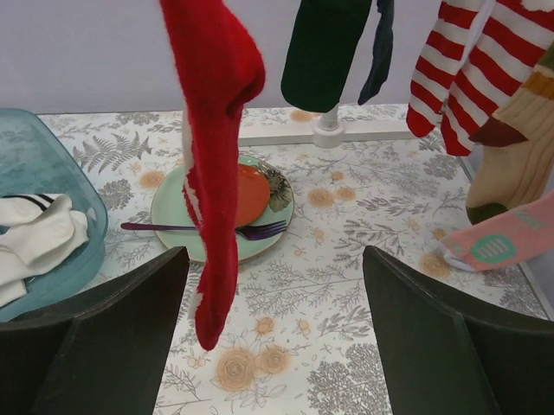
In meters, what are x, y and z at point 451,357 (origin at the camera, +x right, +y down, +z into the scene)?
(0.038, 0.032, 0.073)

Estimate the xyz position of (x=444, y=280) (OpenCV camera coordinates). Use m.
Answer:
(0.213, 0.088, 0.430)

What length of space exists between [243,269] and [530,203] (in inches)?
13.09

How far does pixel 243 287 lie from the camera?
0.420 meters

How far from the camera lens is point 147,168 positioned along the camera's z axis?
0.546 metres

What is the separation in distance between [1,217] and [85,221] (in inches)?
4.17

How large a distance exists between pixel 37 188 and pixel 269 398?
45.6 centimetres

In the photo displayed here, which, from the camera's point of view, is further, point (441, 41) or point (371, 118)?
point (371, 118)

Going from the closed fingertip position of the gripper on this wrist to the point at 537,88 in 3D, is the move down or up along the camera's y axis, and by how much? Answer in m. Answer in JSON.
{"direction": "up", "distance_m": 0.129}

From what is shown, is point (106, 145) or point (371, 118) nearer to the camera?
point (106, 145)

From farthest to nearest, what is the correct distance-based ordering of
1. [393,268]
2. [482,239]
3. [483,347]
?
[482,239]
[393,268]
[483,347]

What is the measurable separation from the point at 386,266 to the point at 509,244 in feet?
1.185

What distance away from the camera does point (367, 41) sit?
0.590m

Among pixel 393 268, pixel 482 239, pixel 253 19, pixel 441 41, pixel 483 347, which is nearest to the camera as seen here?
pixel 483 347

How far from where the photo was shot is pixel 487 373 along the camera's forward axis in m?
0.061

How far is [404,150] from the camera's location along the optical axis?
1.911 feet

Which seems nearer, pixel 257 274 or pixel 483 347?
pixel 483 347

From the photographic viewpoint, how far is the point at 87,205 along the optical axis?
1.621ft

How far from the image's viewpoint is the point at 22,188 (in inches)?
20.21

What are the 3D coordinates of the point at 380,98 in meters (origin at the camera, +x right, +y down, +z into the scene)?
(0.202, -0.220, 0.663)

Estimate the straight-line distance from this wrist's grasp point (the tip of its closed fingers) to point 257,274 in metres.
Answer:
0.289

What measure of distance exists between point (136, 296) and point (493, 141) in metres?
0.388

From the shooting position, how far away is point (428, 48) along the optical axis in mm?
385

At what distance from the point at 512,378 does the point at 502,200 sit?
40.2 cm

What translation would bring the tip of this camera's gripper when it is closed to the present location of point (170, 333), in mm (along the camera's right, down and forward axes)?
(-38, 27, -23)

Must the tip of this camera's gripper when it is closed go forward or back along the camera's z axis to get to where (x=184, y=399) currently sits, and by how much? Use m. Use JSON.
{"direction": "forward", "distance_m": 0.193}

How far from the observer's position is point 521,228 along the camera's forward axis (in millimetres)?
373
